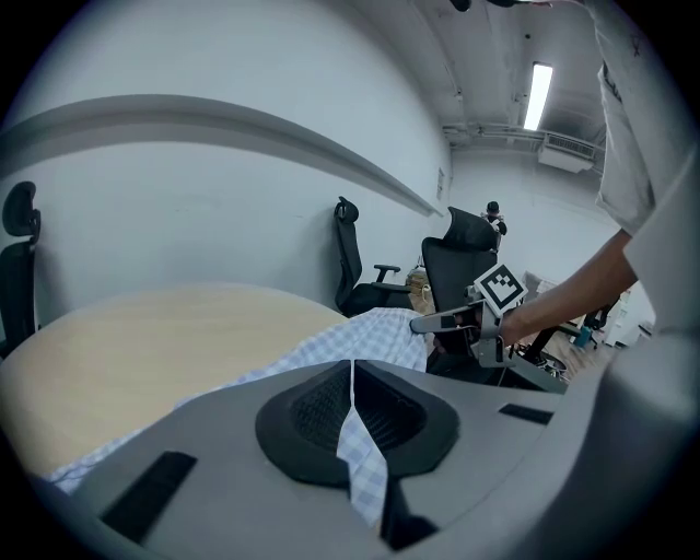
Prompt: Now find how far the spot at column 209, row 259 is from the spot at column 483, row 174. (in cm) A rough figure will do.
Response: 443 centimetres.

Prompt: i need the depth for the spot at column 428, row 209
(in cm) A rough figure will do.
Response: 266 centimetres.

Prompt: In this picture, how far from the camera is the spot at column 470, row 255, in cm? A rough figure will do.
Response: 67 centimetres.

Prompt: Report the depth value at the spot at column 481, row 279. (in cm) A rough figure will do.
Response: 21 centimetres.

